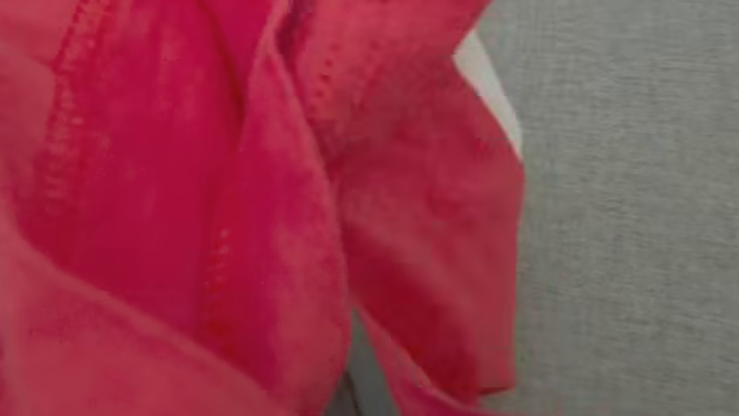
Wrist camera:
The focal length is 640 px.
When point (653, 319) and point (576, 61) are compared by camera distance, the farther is point (576, 61).
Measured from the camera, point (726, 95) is 0.203 m away.
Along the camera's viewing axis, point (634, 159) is 0.196 m out.
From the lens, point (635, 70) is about 0.208 m away.
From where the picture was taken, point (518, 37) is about 0.217 m away.
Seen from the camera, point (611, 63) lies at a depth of 0.210 m.
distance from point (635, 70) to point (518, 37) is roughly 0.036 m
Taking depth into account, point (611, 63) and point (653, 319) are 0.080 m apart.
